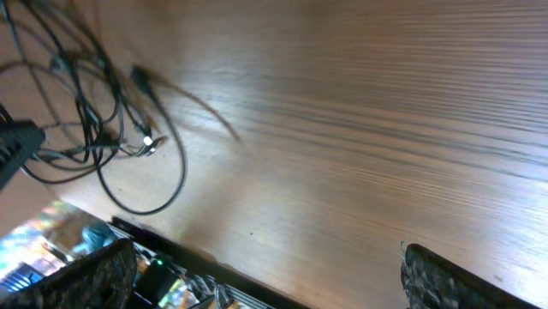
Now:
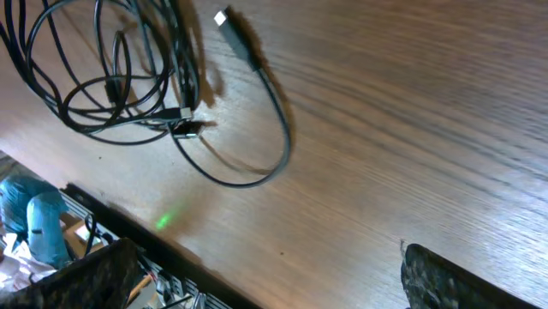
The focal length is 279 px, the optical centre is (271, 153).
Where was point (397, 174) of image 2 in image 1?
[272, 146]
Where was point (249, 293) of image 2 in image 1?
[254, 276]
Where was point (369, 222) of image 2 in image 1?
[281, 189]
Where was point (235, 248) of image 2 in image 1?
[225, 238]
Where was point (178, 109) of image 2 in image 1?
[142, 138]
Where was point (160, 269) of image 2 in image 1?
[185, 270]
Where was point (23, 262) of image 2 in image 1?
hidden
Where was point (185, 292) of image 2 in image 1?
[210, 287]
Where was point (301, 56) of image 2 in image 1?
[181, 81]
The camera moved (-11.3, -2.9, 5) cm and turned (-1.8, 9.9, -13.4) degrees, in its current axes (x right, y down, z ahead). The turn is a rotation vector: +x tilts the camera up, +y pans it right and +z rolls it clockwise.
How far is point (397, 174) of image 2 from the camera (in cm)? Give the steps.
Match in image 1: (272, 146)
Lens distortion: small
With the camera's turn undone = (272, 146) rotated by (1.8, -9.9, 13.4) degrees = (226, 132)
Disparity in x = 226 - 397 = -171 px
Pixels from centre = 226 - 271 = -45 px
Depth = (focal length * move right - pixels from centre * move ahead) / disparity = (279 * (-11.3) - (-45) * 5) / (-171) = (-3152.7 - (-225)) / (-171) = -2927.7 / (-171) = 17.1 cm
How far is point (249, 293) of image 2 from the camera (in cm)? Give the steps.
Match in image 1: (254, 276)
Lens distortion: small
With the camera's turn undone = (254, 276) rotated by (1.8, -9.9, 13.4) degrees = (178, 257)
Disparity in x = 178 - 249 = -71 px
Pixels from centre = 178 - 271 = -93 px
Depth = (focal length * move right - pixels from centre * move ahead) / disparity = (279 * (-11.3) - (-93) * 5) / (-71) = (-3152.7 - (-465)) / (-71) = -2687.7 / (-71) = 37.9 cm
